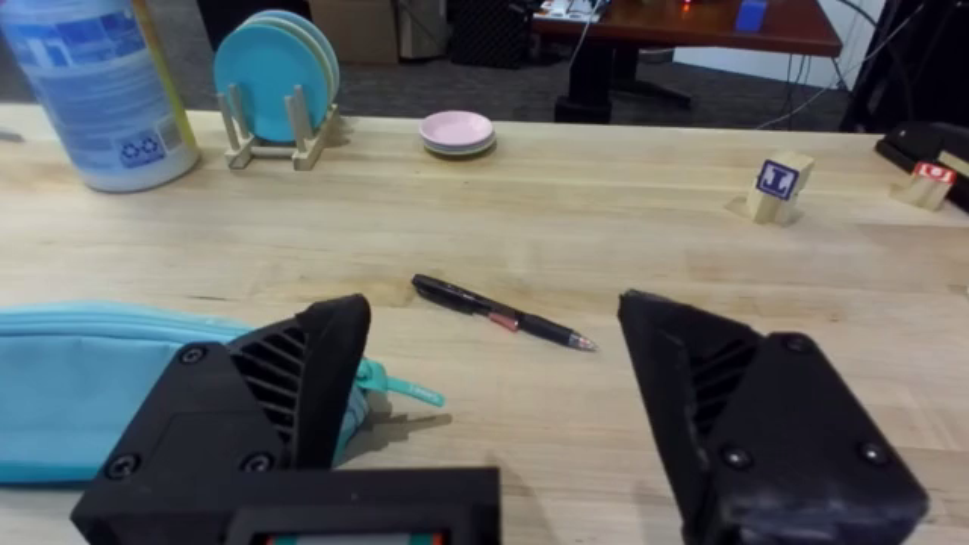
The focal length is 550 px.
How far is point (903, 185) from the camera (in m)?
0.534
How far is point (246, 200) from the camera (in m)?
0.515
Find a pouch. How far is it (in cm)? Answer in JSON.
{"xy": [106, 386], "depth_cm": 26.8}
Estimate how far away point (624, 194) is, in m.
0.524
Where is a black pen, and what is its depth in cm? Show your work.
Position in the image: (500, 312)
Edge pixels: (410, 281), (593, 349)
Size in the image = sqrt((593 - 410)^2 + (349 - 281)^2) = 195 px
True size: about 14.3 cm
Depth = focal length * true size / size in the image = 550 * 14.3 / 195 = 40.3 cm
